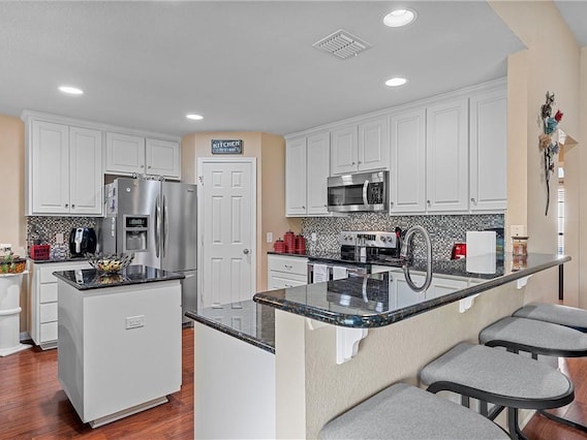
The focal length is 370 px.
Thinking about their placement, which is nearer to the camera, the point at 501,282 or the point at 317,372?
the point at 317,372

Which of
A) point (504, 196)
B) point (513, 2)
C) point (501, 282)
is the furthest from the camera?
point (504, 196)

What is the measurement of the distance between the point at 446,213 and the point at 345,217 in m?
1.44

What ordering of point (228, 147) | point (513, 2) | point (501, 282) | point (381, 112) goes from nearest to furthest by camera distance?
point (501, 282) < point (513, 2) < point (381, 112) < point (228, 147)

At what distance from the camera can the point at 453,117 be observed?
3.29 metres

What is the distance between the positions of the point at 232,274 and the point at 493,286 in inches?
143

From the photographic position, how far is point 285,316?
1.02 metres

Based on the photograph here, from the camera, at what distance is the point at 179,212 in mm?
4500

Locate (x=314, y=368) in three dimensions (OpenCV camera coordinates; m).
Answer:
(0.06, 0.40, 1.00)

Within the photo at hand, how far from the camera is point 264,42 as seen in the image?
2361 mm

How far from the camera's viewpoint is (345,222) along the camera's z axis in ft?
15.1

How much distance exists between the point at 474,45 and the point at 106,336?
3.00 metres

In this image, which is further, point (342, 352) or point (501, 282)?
point (501, 282)

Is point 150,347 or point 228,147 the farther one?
point 228,147

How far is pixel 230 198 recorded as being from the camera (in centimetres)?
471

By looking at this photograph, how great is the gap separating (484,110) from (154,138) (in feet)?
12.3

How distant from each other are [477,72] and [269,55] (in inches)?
63.3

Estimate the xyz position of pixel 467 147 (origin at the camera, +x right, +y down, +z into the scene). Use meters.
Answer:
(1.51, -0.63, 3.20)

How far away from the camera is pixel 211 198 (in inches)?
185

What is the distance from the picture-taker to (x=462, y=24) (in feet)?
7.00

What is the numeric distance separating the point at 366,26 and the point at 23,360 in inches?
158

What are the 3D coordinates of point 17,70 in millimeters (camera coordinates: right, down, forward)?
(-2088, -1128, 2799)

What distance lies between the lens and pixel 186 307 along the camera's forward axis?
4.55 meters
